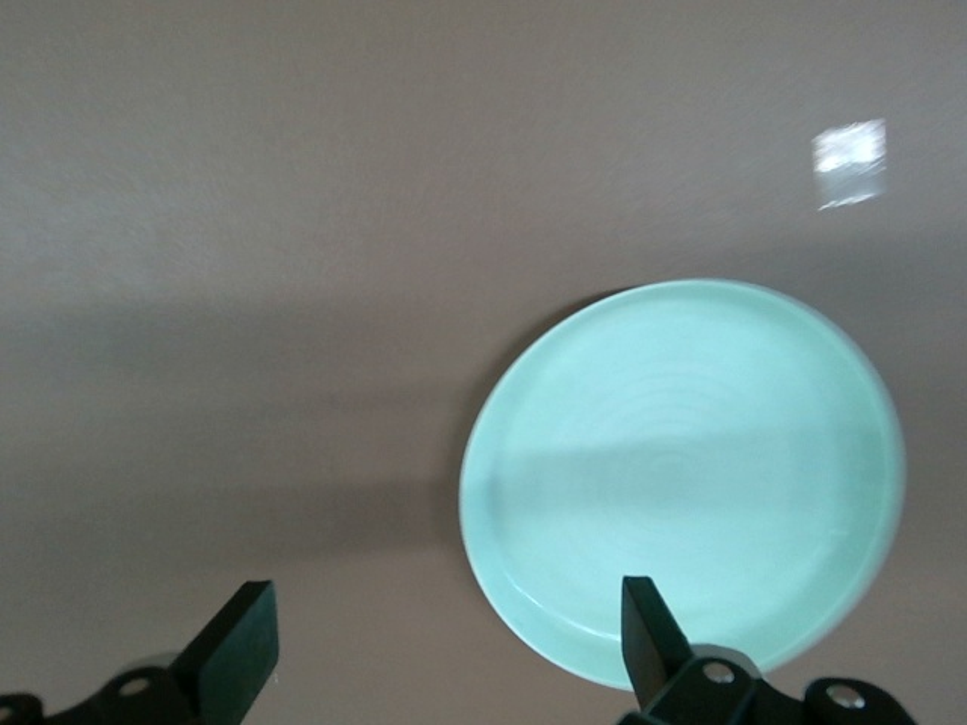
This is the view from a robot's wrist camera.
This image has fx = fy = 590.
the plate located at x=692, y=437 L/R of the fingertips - Right.
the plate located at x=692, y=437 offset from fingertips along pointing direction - 9 cm.
